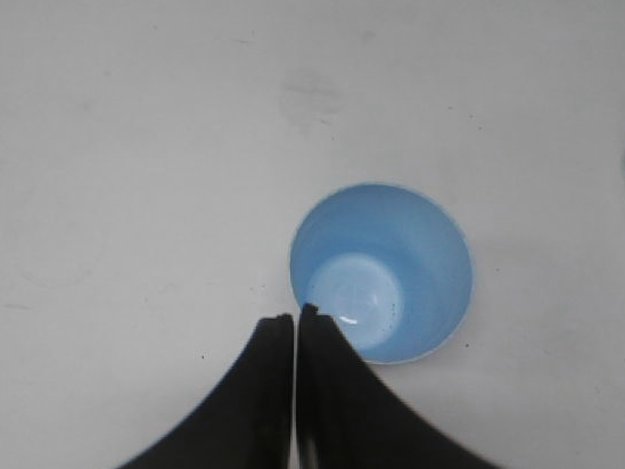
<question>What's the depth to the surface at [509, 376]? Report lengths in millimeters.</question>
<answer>Roughly 300 millimeters.</answer>
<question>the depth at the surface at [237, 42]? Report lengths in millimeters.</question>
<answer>That's 348 millimeters.</answer>
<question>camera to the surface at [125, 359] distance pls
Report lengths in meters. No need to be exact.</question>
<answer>Maybe 0.29 meters.</answer>
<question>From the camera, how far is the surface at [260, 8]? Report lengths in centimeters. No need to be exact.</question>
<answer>The depth is 36 centimeters.</answer>
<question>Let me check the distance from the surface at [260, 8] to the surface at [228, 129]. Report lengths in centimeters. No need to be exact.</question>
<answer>Approximately 9 centimeters.</answer>
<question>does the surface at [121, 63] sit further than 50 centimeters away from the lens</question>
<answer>no</answer>
